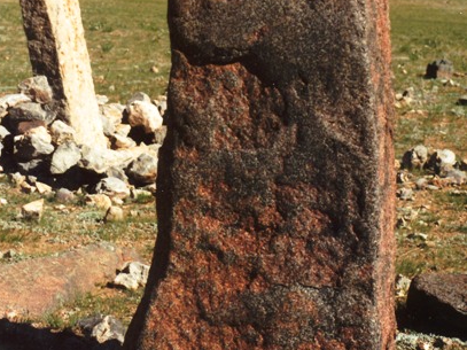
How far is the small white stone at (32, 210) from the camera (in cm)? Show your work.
Opposite edges: (21, 209), (43, 209)
Real span ≈ 24.0 cm
Span in the image = 43 − 21 = 22 px
Focal length ≈ 960 px
Distance = focal length × real span ÷ span in the image = 960 × 24.0 ÷ 22 = 1047.3 cm
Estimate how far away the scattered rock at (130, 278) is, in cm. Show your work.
Opposite edges: (113, 279), (147, 279)
Real span ≈ 30.6 cm
Span in the image = 147 − 113 = 34 px
Distance = focal length × real span ÷ span in the image = 960 × 30.6 ÷ 34 = 864.0 cm
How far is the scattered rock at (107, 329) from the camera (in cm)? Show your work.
Opposite edges: (89, 329), (126, 329)
Real span ≈ 27.8 cm
Span in the image = 126 − 89 = 37 px
Distance = focal length × real span ÷ span in the image = 960 × 27.8 ÷ 37 = 721.3 cm
